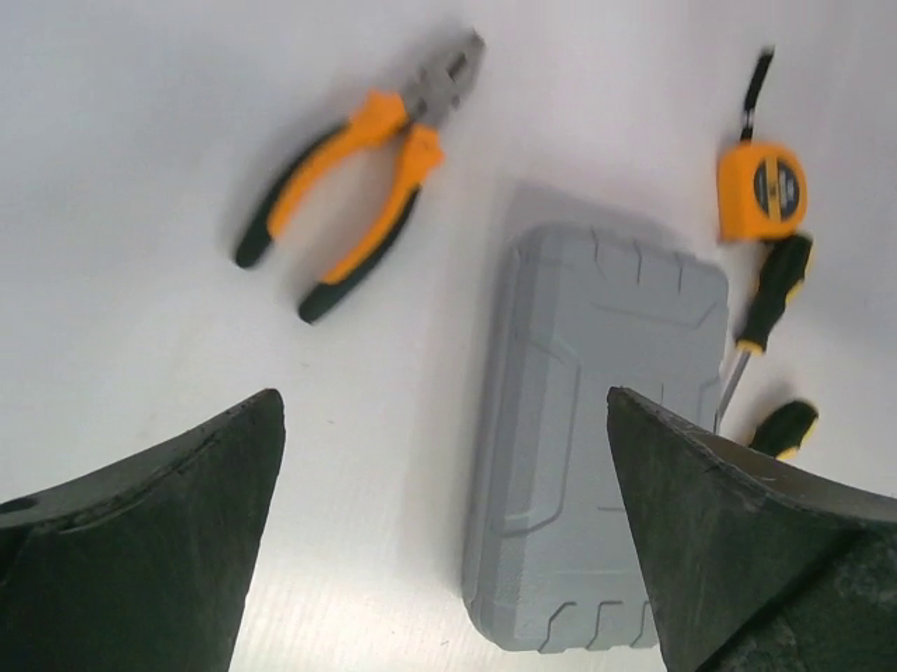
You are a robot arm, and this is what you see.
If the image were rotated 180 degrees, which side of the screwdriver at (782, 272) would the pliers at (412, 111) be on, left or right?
right
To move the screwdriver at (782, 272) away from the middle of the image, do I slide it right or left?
right
